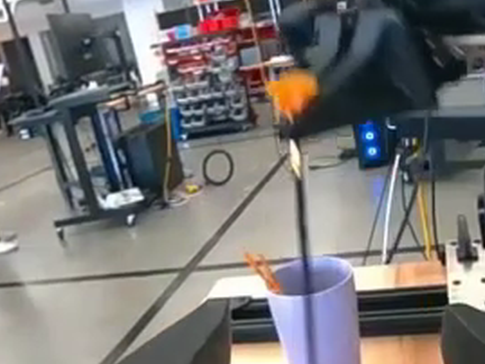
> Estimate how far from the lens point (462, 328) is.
about 0.09 m
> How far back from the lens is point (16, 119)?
about 4.06 m
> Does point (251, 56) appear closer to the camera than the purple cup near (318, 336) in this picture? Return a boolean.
false
